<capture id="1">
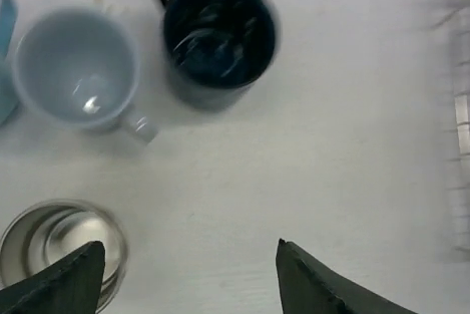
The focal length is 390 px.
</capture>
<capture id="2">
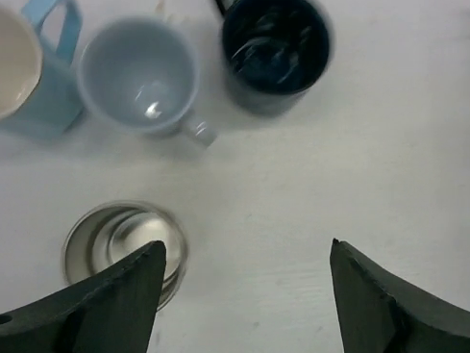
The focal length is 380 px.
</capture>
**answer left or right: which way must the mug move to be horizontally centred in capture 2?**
right

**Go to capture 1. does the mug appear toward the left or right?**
left

